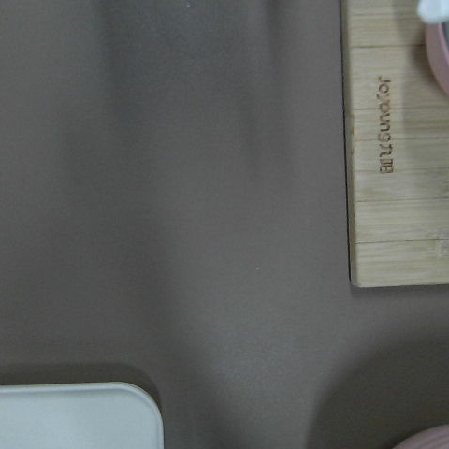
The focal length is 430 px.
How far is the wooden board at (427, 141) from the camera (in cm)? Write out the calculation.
Physical size ~ 17.1 cm
Edges: (425, 49), (431, 284)
Apparent size = sqrt((431 - 425)**2 + (284 - 49)**2) = 235 px
Depth = focal length * physical size / apparent size = 430 * 17.1 / 235 = 31.3 cm
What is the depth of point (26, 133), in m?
0.321
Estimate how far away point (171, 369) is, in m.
0.331
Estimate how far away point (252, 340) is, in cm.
33.0
